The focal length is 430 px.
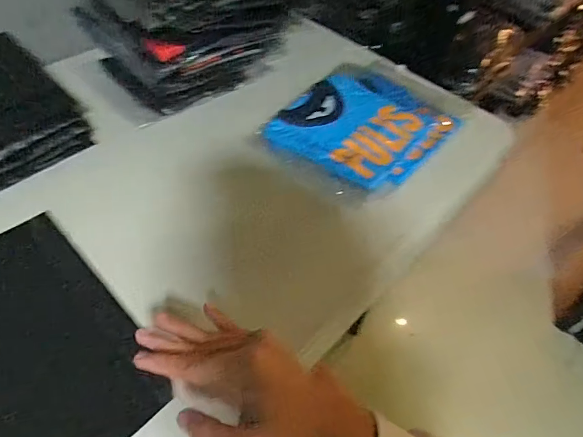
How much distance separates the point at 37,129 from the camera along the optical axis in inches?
20.72

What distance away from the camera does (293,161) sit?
55.4 cm

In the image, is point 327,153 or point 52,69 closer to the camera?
point 327,153

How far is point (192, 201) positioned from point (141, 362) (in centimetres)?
25.0

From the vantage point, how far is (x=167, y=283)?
1.501 ft

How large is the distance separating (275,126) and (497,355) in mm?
823

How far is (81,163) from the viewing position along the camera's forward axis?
21.63 inches

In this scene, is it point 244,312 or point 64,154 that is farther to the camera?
point 64,154

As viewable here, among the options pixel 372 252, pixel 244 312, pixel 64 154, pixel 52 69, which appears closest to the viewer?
pixel 244 312

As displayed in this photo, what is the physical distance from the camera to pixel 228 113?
61.9 cm

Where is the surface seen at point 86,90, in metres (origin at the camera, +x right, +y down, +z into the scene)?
(-0.304, -0.191, 0.638)

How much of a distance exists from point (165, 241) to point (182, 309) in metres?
0.11

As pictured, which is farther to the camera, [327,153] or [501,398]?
[501,398]

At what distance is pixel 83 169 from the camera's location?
543mm

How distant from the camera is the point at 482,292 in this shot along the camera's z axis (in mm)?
1031

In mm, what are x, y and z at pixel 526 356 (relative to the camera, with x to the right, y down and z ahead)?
(534, 315, 976)

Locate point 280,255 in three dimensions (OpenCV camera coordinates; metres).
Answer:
(-0.012, 0.042, 0.489)

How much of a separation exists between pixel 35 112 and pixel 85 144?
6.7cm

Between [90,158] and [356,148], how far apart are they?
347 mm

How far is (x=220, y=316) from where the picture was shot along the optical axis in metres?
0.38

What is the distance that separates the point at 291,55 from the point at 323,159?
264 millimetres

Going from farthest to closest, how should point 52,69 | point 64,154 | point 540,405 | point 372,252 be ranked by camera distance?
point 540,405 > point 52,69 > point 64,154 > point 372,252

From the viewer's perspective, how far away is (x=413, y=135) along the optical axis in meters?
0.59
